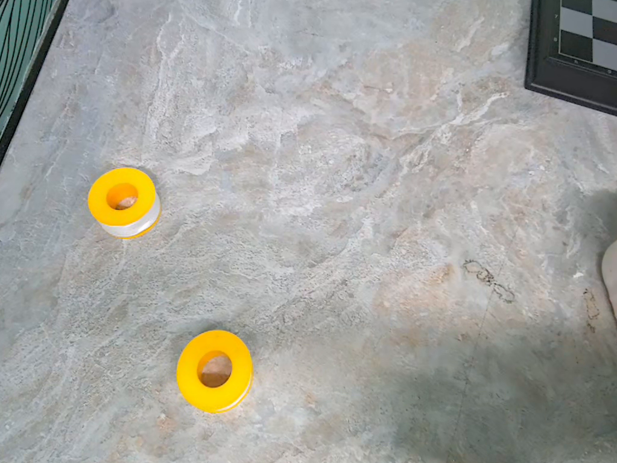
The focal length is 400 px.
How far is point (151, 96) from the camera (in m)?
0.462
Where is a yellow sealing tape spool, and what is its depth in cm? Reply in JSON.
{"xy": [218, 343], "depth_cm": 33.7}
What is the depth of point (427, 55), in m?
0.519
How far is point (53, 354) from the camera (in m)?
0.348
